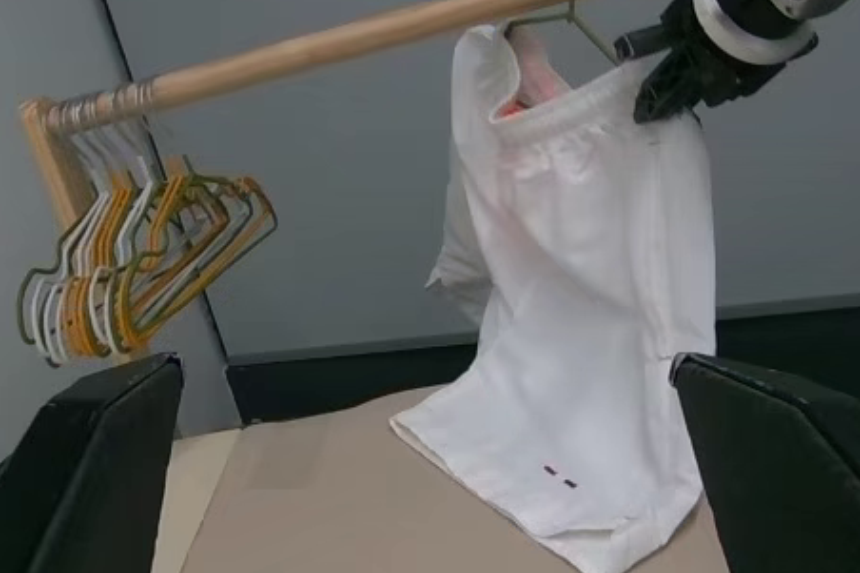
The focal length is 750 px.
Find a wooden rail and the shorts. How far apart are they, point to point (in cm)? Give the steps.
Wooden rail: pixel (375, 29), depth: about 60.4 cm
Shorts: pixel (579, 326), depth: about 59.0 cm
Gap across the image: about 29.0 cm
Depth gap = 60.4 - 59.0 = 1.4 cm
Distance = sqrt(gap across the image^2 + depth gap^2) = sqrt(29.0^2 + 1.4^2) = 29.0 cm
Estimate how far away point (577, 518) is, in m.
0.45
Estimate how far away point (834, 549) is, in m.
0.07
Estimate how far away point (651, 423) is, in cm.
50.6
